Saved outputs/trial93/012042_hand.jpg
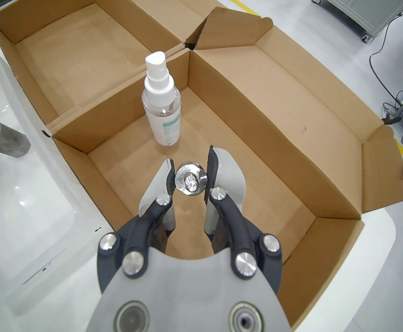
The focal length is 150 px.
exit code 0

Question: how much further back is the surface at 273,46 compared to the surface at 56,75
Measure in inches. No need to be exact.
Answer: It's 2 inches deeper.

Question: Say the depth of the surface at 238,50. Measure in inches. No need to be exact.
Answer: Its depth is about 10 inches.

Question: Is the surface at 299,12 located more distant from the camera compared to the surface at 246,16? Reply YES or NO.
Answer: YES

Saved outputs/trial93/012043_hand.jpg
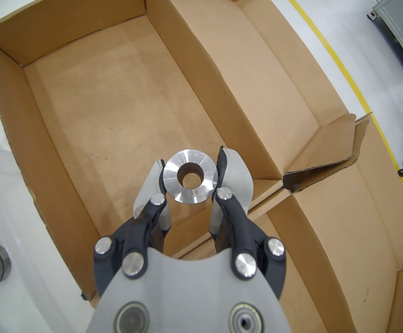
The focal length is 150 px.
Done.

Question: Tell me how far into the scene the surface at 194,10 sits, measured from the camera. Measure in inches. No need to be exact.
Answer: Roughly 7 inches from the viewpoint.

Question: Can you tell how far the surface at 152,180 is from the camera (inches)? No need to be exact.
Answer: It's about 4 inches away.

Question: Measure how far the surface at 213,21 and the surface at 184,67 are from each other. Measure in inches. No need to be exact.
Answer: Best guess: 3 inches.

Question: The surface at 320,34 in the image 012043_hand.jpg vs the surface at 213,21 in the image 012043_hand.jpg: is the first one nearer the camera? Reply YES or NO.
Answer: NO

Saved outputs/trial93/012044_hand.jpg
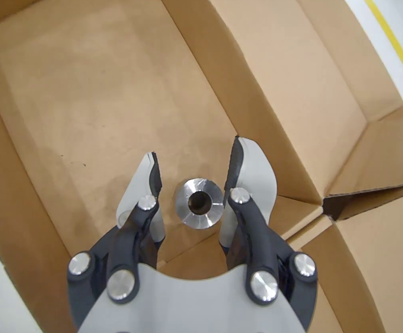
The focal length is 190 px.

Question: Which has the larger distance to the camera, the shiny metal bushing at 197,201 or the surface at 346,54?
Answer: The surface at 346,54 is farther.

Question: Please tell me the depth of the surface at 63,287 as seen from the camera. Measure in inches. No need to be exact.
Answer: The camera is 6 inches from the surface at 63,287.

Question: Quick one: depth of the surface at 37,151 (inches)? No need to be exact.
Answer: Its depth is about 7 inches.

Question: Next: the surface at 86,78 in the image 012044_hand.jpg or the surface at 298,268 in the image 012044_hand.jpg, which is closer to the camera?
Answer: The nearer one is the surface at 298,268 in the image 012044_hand.jpg.

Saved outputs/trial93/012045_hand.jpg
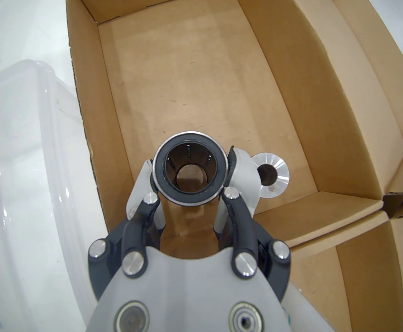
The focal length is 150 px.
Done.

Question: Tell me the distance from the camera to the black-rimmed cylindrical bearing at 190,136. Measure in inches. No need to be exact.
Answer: The depth is 4 inches.

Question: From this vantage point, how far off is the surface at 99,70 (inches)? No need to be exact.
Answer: Maybe 7 inches.

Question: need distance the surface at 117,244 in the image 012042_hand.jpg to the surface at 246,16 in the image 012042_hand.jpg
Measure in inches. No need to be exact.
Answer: Roughly 14 inches.

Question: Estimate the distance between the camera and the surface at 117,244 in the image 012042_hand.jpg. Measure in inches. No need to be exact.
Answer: It's roughly 3 inches from the lens.

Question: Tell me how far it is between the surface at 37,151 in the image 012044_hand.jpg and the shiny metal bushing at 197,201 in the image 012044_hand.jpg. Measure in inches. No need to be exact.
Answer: My estimate is 6 inches.

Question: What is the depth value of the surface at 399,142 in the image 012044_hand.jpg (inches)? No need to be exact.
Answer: Looks like 7 inches.

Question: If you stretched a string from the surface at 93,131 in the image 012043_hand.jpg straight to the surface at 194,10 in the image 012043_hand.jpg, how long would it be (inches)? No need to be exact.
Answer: ~8 inches

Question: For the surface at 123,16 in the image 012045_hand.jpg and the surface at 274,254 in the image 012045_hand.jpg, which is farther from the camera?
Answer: It's the surface at 123,16 in the image 012045_hand.jpg.

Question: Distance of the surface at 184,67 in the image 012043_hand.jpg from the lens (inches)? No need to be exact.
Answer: 8 inches from the camera.

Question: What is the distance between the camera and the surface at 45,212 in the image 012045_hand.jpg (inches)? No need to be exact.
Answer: The camera is 7 inches from the surface at 45,212 in the image 012045_hand.jpg.

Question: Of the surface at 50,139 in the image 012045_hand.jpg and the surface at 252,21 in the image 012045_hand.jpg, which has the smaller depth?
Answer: Closer: the surface at 50,139 in the image 012045_hand.jpg

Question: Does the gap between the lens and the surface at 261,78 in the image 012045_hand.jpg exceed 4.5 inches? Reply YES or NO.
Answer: YES

